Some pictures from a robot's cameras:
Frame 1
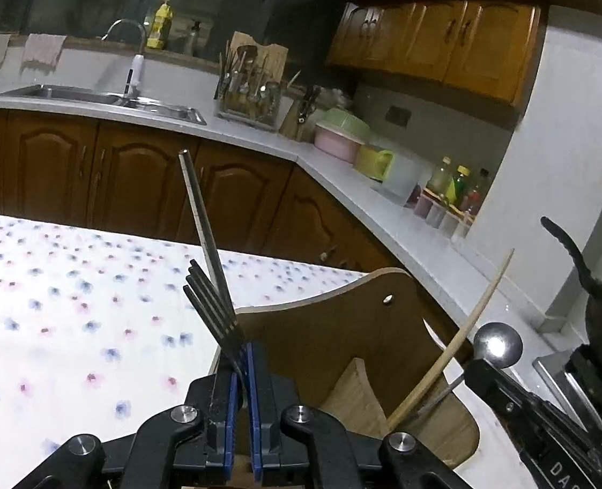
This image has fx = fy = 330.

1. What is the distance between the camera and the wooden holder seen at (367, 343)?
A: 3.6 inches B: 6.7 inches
B: 6.7 inches
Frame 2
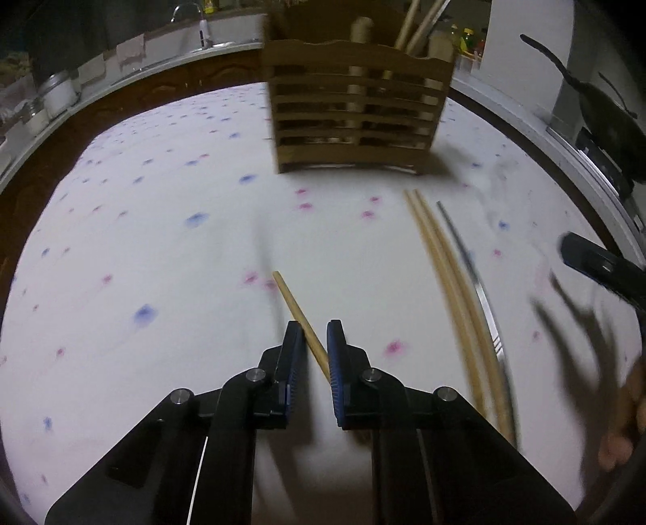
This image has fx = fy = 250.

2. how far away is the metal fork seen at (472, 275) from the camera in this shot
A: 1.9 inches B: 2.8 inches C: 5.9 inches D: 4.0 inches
C: 5.9 inches
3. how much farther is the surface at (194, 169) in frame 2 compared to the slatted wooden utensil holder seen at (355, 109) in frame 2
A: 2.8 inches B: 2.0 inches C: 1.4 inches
B: 2.0 inches
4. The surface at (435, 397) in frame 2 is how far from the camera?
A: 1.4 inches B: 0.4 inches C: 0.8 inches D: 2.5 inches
D: 2.5 inches
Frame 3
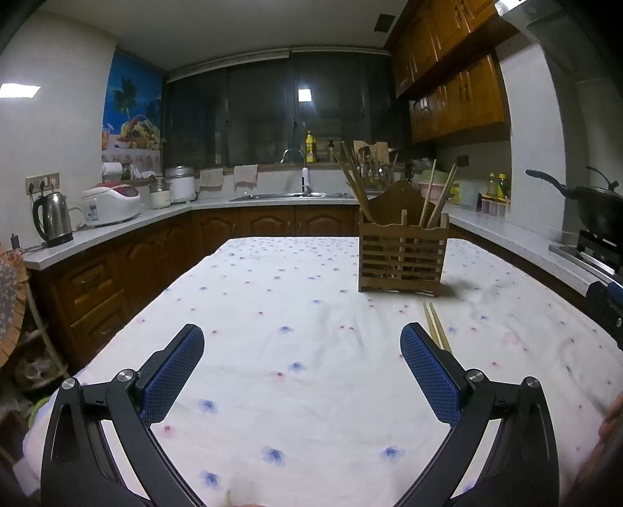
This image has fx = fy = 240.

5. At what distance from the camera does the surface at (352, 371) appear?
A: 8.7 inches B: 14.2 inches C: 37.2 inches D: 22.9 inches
A: 8.7 inches
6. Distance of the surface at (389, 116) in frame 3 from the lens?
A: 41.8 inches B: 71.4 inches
B: 71.4 inches
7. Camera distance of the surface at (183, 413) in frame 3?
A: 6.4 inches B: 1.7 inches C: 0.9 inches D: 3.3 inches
A: 6.4 inches
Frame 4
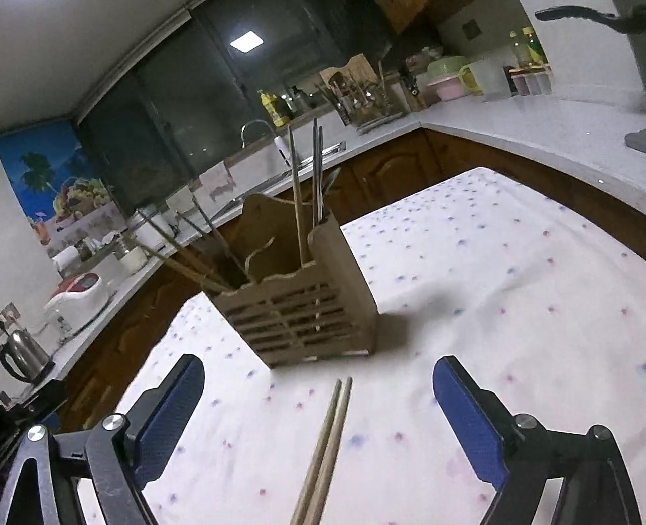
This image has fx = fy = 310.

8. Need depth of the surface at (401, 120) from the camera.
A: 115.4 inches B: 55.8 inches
B: 55.8 inches
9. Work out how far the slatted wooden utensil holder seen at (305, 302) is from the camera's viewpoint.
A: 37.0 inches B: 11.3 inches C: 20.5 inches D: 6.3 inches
B: 11.3 inches
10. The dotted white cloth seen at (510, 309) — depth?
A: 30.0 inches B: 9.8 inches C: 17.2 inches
B: 9.8 inches
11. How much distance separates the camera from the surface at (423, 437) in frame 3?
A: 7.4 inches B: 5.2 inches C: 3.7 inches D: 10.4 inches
B: 5.2 inches
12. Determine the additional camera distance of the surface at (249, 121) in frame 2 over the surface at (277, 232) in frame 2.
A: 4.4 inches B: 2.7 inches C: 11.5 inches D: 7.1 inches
A: 4.4 inches
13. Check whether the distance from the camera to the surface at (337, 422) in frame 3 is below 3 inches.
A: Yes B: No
B: No
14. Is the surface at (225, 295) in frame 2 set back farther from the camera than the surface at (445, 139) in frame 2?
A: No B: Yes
A: No
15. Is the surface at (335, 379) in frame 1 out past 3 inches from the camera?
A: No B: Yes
B: Yes
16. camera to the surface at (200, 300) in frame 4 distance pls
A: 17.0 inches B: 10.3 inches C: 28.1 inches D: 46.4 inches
C: 28.1 inches
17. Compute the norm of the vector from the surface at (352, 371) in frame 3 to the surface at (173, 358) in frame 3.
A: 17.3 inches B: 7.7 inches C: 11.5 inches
B: 7.7 inches
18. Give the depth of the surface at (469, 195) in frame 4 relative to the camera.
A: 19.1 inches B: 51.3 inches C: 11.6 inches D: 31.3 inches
A: 19.1 inches
